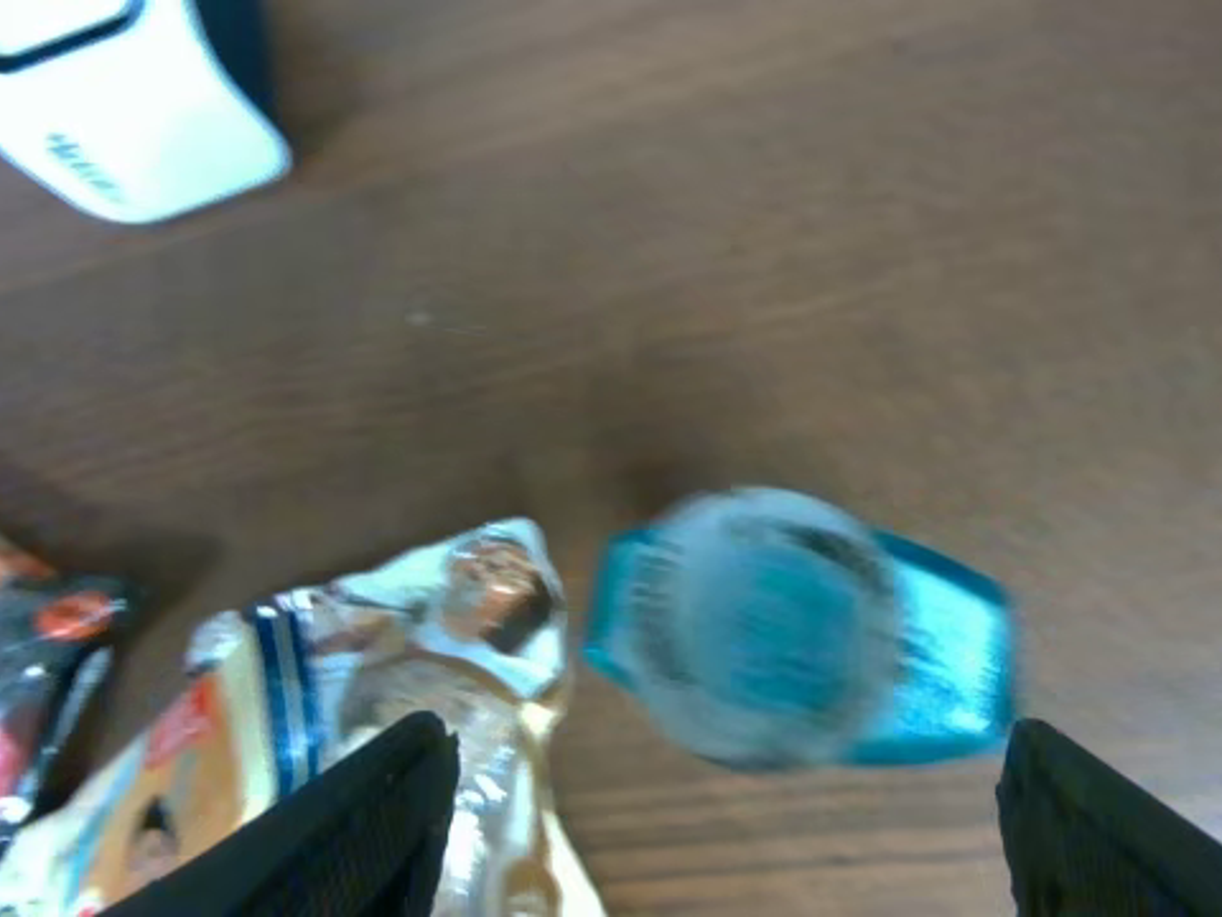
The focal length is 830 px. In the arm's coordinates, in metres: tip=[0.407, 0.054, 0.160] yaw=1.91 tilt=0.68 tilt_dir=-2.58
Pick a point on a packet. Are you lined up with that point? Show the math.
Packet: pixel (14, 622)
Spot straight below the gripper: (824, 695)
Offset right in the image ~ -0.272 m
Offset up in the image ~ 0.022 m
Image right, in the arm's axes = (cos(yaw), sin(yaw)) = (cos(1.91), sin(1.91)) = (-0.333, 0.943)
Image up, in the arm's axes = (-sin(yaw), cos(yaw)) = (-0.943, -0.333)
Move = offset right * image right + offset up * image up = -0.272 * (-0.333, 0.943) + 0.022 * (-0.943, -0.333) = (0.070, -0.264) m
Goal = tip + move = (0.407, 0.054) + (0.070, -0.264) = (0.477, -0.210) m
Distance to move = sqrt(0.070**2 + (-0.264)**2) = 0.273 m
Lined up (within 0.02 m)? 0.273 >= 0.02, so no
